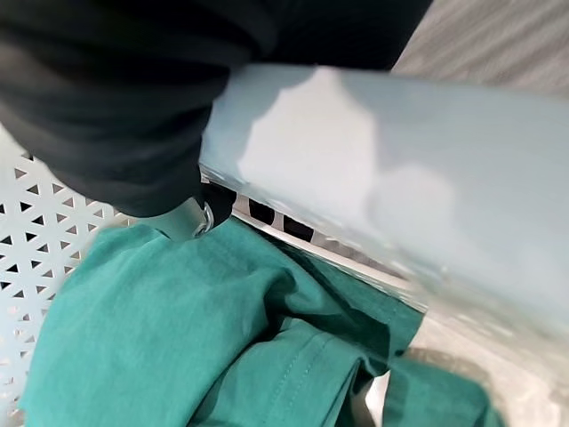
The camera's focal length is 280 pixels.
Looking at pixel x=294, y=211 and pixel x=90, y=372, the one further back is pixel x=90, y=372.
In this image, pixel x=373, y=318 is behind pixel x=284, y=182 by roughly 0.073 m.
For pixel x=199, y=232 versus pixel x=223, y=290, the deeper object is pixel x=223, y=290.
Pixel x=201, y=351 has a depth from the camera of 0.126 m.
Measured point to point, pixel x=373, y=318 and pixel x=199, y=232 are 0.092 m apart.
